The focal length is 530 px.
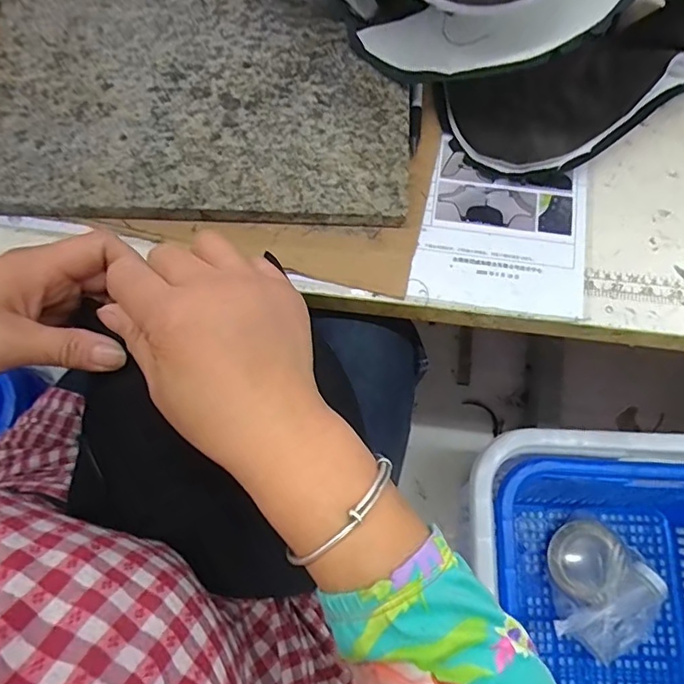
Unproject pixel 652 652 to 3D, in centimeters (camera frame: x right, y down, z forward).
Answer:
(60.5, 60.3, 102.7)

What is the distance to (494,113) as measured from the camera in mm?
509

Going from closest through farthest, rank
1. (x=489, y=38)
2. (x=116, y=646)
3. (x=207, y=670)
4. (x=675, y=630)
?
(x=116, y=646)
(x=207, y=670)
(x=489, y=38)
(x=675, y=630)

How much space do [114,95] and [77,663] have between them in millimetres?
478

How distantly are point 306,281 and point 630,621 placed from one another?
0.946 m

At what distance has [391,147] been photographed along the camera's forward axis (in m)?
0.480

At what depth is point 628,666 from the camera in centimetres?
102.5

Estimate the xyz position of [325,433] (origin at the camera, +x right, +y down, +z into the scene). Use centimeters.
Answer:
(-0.8, 4.4, 25.4)

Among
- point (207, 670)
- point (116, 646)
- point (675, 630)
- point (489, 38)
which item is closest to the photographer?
point (116, 646)

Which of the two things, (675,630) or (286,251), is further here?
(675,630)

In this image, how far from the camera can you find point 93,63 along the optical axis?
0.513 m

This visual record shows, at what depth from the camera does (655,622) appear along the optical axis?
1.043 m

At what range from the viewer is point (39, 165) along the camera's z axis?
18.81 inches

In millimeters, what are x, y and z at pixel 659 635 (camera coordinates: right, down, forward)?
(622, 575, 1035)

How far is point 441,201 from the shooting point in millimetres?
496

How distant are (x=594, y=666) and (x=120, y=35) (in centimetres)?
126.7

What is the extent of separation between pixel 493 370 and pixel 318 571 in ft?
3.357

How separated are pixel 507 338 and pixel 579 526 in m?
0.417

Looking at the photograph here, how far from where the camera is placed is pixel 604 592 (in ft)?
3.146

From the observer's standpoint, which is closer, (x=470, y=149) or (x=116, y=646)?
(x=116, y=646)

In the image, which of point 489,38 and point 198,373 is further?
point 489,38

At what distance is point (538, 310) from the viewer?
46.0 centimetres

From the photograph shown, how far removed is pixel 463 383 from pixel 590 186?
749 millimetres
